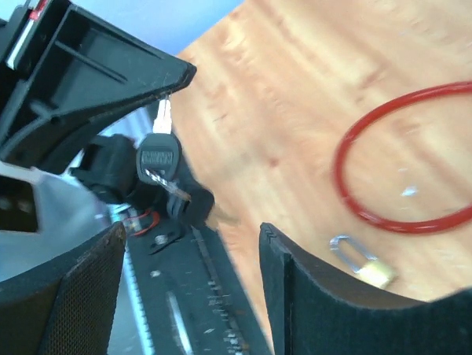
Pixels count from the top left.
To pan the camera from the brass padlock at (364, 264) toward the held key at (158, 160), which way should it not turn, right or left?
right
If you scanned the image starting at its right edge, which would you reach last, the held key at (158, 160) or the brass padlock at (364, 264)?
the held key
